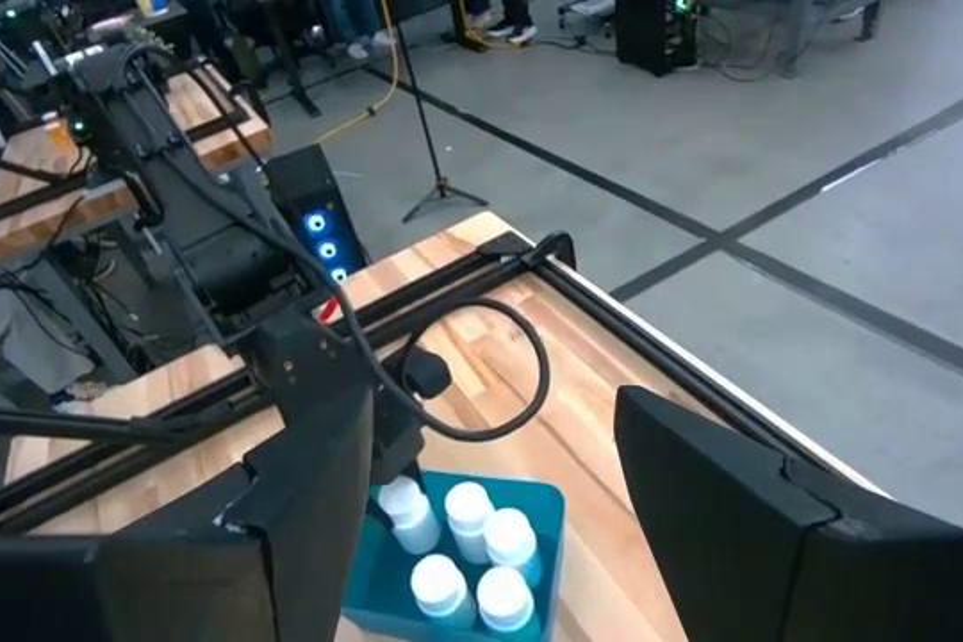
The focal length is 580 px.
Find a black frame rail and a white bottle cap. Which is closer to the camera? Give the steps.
Black frame rail: pixel (136, 444), depth ≈ 66.6 cm
White bottle cap: pixel (503, 594), depth ≈ 41.1 cm
Compare the depths: 41.1 < 66.6
Closer to the camera: white bottle cap
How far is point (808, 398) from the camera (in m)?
1.556
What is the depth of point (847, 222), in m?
2.061
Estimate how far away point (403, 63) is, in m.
4.584
